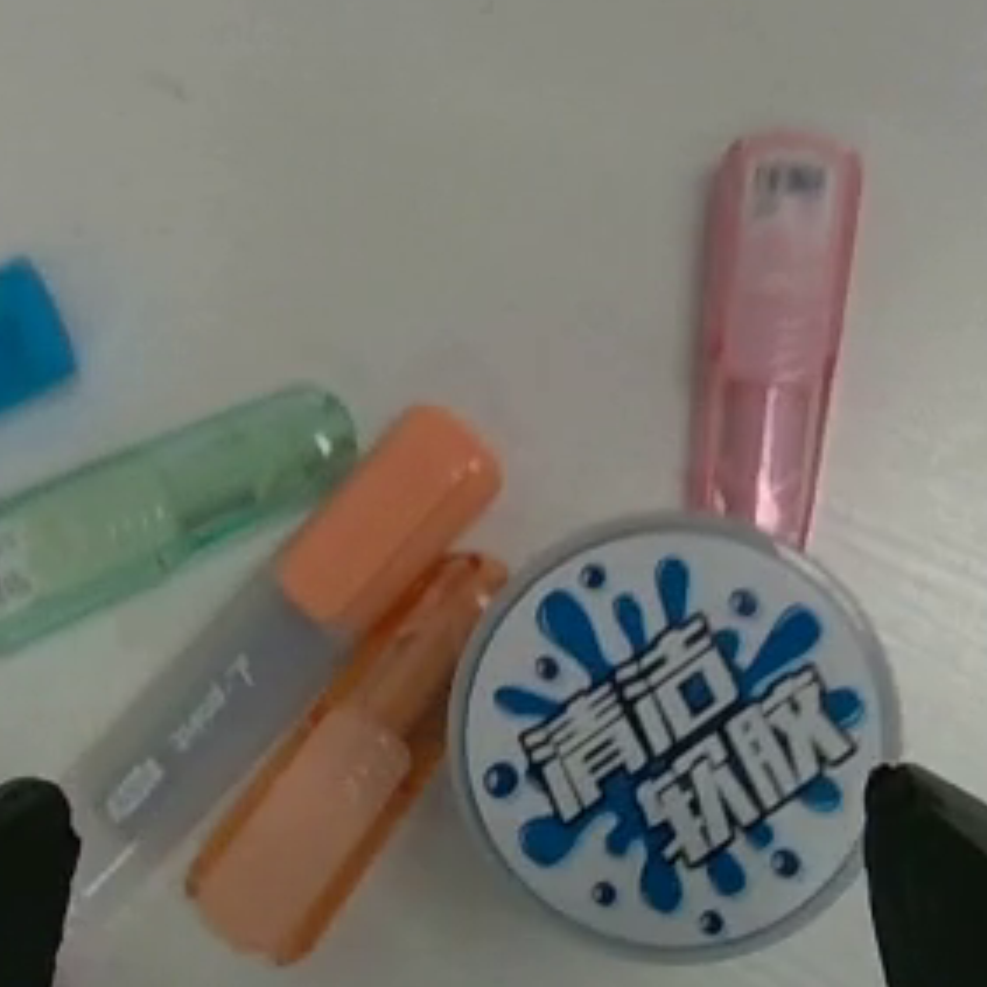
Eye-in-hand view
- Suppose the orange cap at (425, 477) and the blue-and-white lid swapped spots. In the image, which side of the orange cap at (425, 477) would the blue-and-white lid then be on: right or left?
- Left
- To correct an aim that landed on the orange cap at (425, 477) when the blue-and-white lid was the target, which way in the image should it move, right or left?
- Right
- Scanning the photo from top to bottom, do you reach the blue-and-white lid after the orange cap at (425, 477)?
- Yes
